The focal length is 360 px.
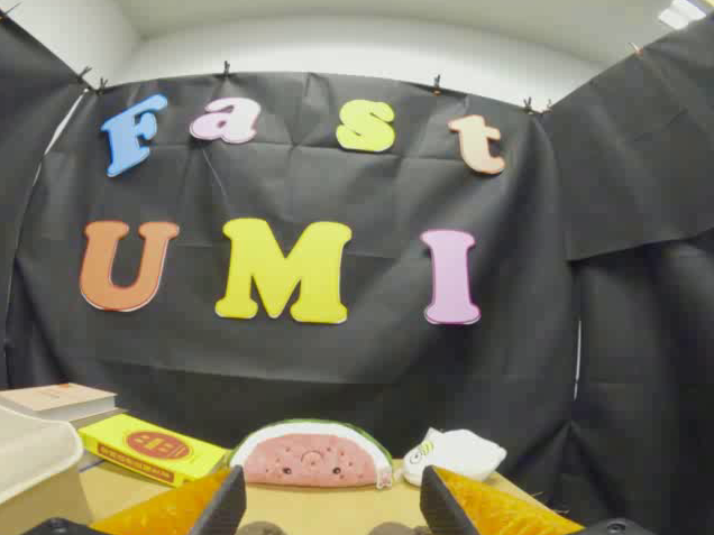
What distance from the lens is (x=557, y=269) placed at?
3.358 feet

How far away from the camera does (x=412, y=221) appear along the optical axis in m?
1.044

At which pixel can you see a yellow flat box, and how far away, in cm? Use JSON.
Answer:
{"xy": [152, 449], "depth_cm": 48.6}

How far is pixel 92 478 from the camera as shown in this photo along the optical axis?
1.257 feet

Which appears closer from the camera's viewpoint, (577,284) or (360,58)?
(577,284)

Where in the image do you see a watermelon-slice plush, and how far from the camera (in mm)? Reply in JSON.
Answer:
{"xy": [313, 455], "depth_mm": 546}

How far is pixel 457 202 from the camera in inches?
42.37

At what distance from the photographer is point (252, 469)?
20.52 inches

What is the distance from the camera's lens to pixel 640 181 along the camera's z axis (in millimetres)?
746

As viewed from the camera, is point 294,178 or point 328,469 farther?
point 294,178

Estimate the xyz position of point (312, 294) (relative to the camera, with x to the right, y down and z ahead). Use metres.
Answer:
(-0.117, 0.081, 0.952)

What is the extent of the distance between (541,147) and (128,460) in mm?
1568

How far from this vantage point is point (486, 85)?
4.051 ft

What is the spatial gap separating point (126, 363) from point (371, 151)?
3.374 ft

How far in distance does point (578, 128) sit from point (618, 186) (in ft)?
1.042

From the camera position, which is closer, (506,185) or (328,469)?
(328,469)

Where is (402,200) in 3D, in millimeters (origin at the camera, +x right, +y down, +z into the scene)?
(135, -232, 1060)

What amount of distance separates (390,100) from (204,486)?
1324 millimetres

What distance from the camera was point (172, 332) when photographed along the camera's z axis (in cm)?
87.7
